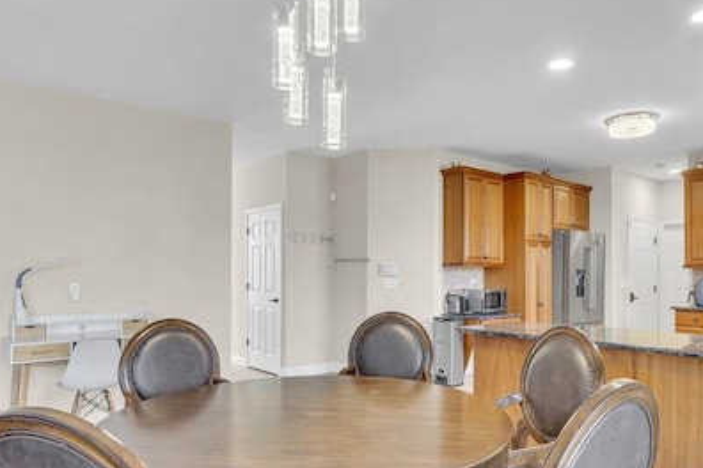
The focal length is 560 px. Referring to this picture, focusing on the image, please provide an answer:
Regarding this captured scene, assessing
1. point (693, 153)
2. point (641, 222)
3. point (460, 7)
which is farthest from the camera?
point (641, 222)

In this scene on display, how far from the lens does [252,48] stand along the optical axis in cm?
337

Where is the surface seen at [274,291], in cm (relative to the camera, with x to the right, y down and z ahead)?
(-85, 65, 622)

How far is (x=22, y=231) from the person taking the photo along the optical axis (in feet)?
12.9

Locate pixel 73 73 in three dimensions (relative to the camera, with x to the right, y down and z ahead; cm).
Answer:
(-180, -104, 380)

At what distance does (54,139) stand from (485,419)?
145 inches

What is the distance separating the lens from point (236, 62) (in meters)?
3.58

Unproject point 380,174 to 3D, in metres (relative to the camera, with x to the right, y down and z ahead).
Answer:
(0.32, -0.62, 5.92)

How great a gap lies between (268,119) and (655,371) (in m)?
3.55

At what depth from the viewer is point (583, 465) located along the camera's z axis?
0.96 m

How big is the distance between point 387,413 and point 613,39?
2544mm

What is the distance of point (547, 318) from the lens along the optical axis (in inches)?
246

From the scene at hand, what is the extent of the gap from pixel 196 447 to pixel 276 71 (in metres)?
1.38

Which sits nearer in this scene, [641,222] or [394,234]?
[394,234]

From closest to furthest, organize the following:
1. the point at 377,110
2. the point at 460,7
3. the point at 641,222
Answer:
the point at 460,7, the point at 377,110, the point at 641,222

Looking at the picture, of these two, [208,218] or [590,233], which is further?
[590,233]

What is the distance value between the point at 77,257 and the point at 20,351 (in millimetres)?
780

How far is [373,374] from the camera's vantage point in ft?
9.04

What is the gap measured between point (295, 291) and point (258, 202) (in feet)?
4.12

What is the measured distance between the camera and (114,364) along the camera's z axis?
12.0ft

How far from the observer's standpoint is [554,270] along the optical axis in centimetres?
629

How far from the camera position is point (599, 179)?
688cm

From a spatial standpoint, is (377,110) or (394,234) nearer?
(377,110)
